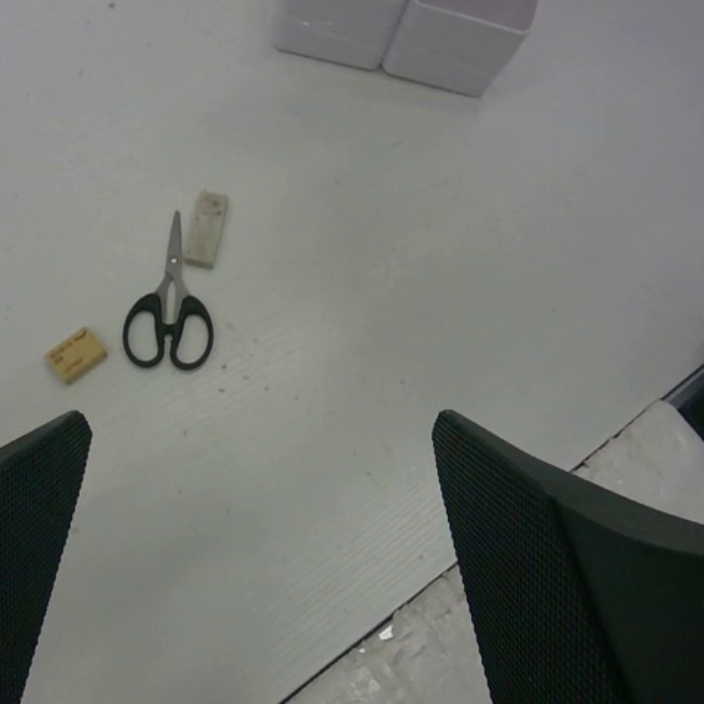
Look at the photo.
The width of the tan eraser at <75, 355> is 33 millimeters.
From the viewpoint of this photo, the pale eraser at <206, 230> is 397 millimeters away.
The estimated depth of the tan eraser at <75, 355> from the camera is 357 millimeters.
